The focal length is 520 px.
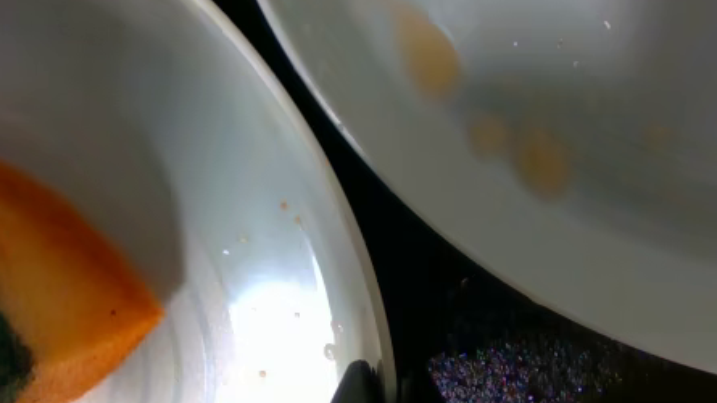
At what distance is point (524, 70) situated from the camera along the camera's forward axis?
0.282 feet

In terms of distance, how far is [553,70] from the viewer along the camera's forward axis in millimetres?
85

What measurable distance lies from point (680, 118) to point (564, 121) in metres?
0.019

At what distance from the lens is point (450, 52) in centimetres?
8.7

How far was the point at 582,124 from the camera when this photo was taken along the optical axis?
0.087 m

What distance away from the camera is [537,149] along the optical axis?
0.087 metres

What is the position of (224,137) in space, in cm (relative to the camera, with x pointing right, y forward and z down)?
(-2.4, 9.5, -1.1)

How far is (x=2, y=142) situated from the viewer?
4.21 inches

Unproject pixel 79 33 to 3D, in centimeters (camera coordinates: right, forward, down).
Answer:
(-5.1, 9.7, -3.1)

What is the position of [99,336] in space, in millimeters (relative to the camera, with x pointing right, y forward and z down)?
(-49, 98, 25)

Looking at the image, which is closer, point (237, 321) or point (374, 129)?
point (374, 129)

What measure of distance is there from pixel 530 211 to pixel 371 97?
1.27 inches

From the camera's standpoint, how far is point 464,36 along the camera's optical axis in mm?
86

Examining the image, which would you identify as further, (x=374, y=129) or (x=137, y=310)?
(x=137, y=310)

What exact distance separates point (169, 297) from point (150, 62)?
0.046 meters

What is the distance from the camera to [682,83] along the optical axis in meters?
0.084

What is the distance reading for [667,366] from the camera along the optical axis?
9.5 cm

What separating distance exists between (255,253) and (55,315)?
0.037 metres

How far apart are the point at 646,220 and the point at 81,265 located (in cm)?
10.4

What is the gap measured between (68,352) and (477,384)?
7.6 cm
